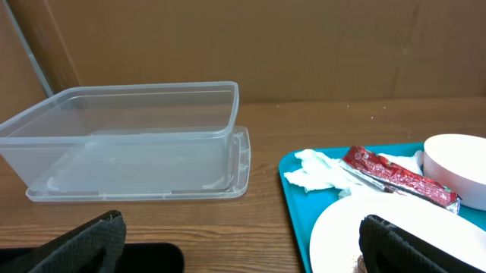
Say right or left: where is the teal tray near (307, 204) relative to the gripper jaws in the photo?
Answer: Right.
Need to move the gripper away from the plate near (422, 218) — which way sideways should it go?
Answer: Left.
